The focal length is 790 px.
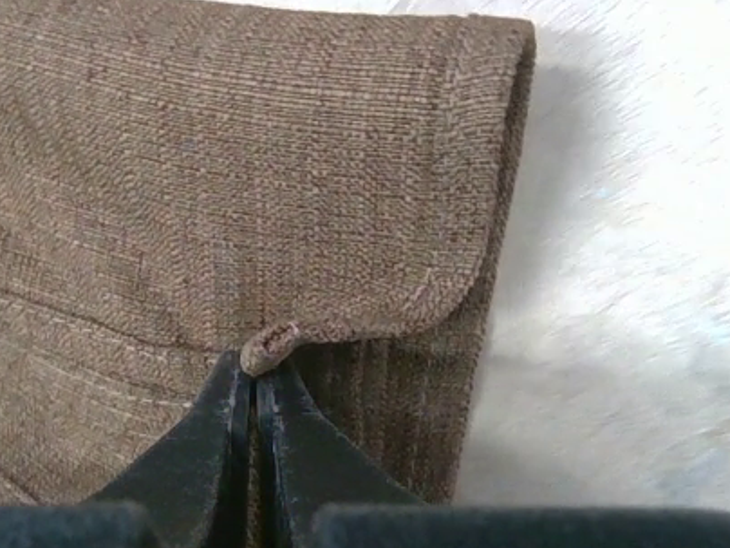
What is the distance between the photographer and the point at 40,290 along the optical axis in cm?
15.6

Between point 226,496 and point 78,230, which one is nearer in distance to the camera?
point 226,496

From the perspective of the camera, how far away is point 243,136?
0.424 ft

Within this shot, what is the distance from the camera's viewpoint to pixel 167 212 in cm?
14.0

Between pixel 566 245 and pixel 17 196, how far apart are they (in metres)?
0.105

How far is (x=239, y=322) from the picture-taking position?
0.475ft

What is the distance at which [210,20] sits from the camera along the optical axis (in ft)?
0.438

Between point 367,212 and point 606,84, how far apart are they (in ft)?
0.146

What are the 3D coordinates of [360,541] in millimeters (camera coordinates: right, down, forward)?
(0, 11, 33)

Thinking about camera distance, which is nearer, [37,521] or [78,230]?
[37,521]

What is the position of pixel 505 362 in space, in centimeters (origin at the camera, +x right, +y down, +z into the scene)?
(2.4, 1.6, 14.5)

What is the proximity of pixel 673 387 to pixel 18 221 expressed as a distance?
125 millimetres

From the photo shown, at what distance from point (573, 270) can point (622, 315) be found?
1.1cm

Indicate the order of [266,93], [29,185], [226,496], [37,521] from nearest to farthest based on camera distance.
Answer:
[37,521]
[226,496]
[266,93]
[29,185]

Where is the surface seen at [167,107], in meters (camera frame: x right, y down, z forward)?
(-0.034, -0.028, 0.131)

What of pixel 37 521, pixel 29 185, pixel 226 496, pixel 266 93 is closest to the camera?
pixel 37 521

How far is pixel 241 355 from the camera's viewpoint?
0.451 ft

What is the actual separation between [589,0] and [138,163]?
0.081 metres

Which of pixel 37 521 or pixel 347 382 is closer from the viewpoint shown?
pixel 37 521

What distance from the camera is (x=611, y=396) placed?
0.141 metres

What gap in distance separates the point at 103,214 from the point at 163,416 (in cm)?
4.2

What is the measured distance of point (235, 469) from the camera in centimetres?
8.7

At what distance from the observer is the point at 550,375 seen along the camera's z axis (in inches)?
5.62
